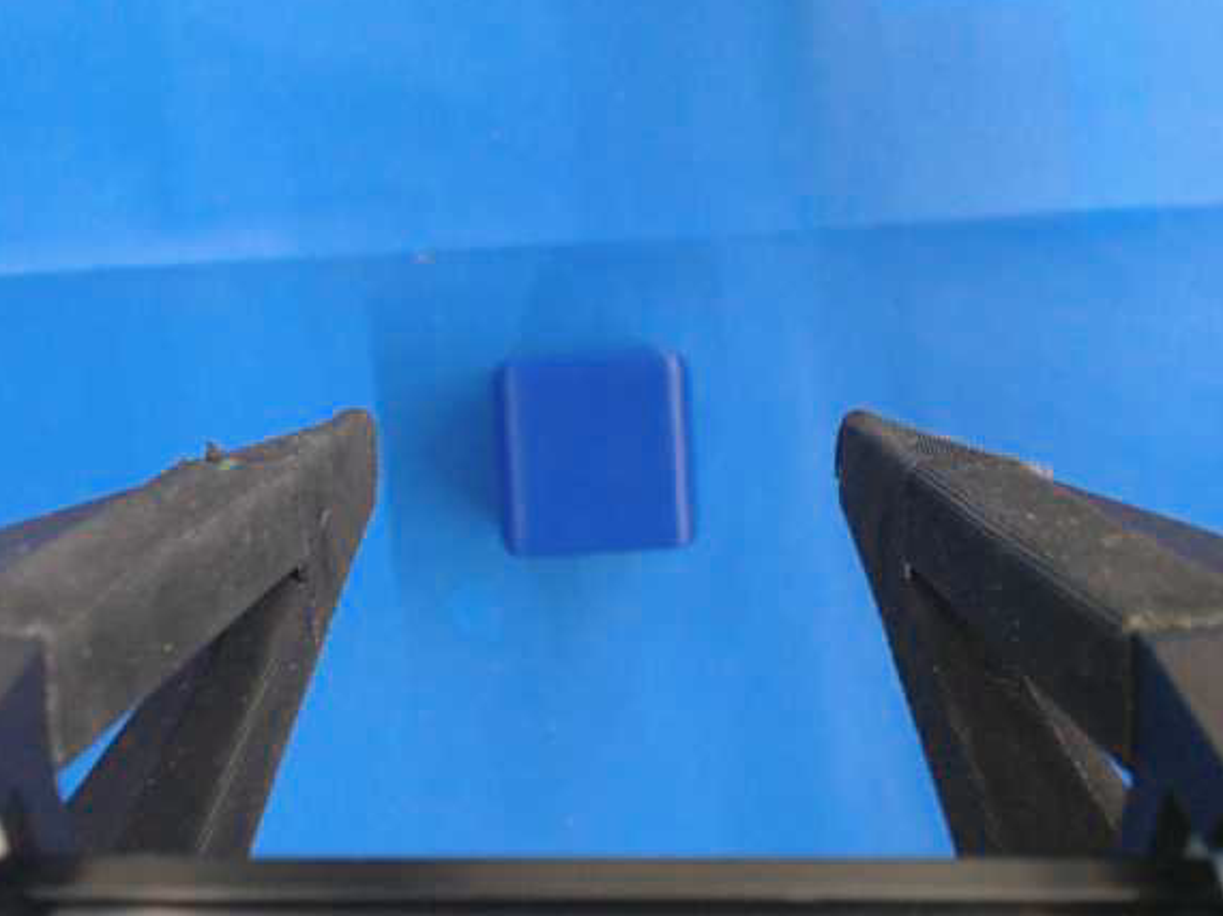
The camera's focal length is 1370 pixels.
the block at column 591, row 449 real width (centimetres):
3.9
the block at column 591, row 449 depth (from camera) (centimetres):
28.0
